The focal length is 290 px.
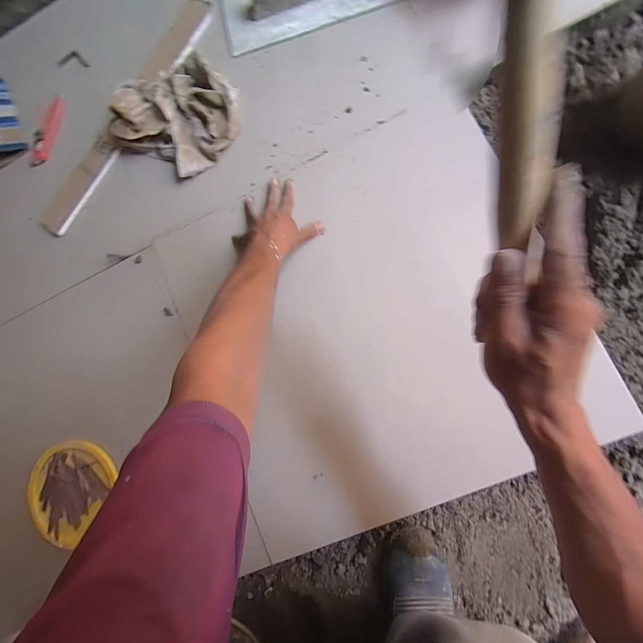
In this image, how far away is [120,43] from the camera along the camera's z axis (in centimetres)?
72.0

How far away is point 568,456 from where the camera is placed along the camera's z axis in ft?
0.649

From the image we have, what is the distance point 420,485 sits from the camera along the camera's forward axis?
19.06 inches

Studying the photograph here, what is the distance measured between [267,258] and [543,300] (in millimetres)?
274

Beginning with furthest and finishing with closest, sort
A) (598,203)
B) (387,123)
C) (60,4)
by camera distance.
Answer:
(60,4)
(387,123)
(598,203)

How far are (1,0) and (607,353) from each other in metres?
1.400

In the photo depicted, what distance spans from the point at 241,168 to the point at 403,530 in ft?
2.244

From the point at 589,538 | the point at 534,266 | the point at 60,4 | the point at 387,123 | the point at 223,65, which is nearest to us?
the point at 534,266

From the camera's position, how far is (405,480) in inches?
19.39

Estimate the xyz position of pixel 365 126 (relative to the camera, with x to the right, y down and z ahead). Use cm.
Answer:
(7.7, -34.3, 51.4)

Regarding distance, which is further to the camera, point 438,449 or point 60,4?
point 60,4

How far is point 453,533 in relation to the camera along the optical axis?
468 millimetres

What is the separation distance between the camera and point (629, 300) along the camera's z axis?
1.402ft

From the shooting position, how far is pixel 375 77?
516mm

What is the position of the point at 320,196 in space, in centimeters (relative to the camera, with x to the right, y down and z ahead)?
(-0.1, -21.8, 50.8)

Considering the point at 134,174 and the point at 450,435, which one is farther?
the point at 134,174

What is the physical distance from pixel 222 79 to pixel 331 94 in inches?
8.33

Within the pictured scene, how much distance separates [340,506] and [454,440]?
219 mm

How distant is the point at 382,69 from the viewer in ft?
1.696

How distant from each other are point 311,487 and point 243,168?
579mm

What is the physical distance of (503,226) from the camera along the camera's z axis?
7.24 inches

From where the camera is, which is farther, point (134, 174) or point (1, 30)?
point (1, 30)

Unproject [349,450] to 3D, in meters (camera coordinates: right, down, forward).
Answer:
(0.050, 0.226, 0.512)
